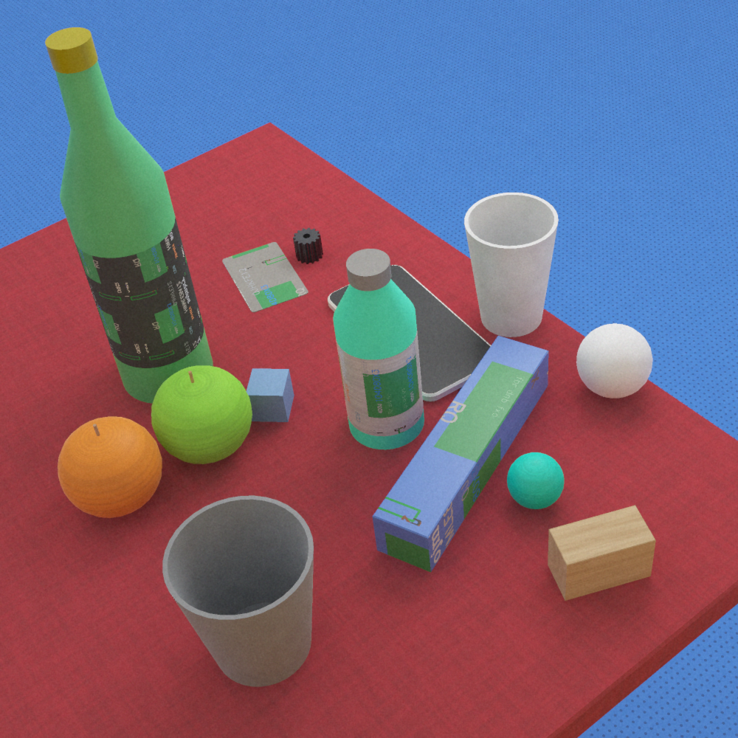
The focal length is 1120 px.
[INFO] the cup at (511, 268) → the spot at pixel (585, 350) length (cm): 8.6
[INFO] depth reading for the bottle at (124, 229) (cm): 78.8
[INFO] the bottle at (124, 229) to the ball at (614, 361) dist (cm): 36.7
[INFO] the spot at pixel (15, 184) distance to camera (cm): 232.5
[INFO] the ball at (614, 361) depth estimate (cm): 82.6
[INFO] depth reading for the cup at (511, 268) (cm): 86.4
